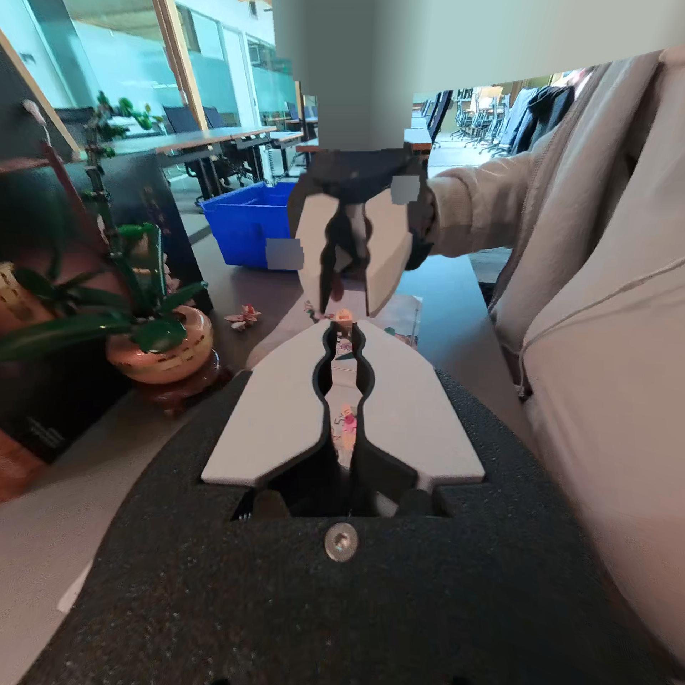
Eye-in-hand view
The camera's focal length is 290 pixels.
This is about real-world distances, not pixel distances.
What's the spatial distance between the spot at <572, 202> and the spot at <280, 402>? Roughly 29.4 cm.
From this vantage point, how far off is the spot at <556, 444>? Roughly 20.3 cm.
Checking: how far is the spot at <147, 196> from my camera right now? Roughly 28.4 cm.
Depth comparison between the spot at <655, 316> and the spot at <304, 345>: which is farther? The spot at <655, 316>.
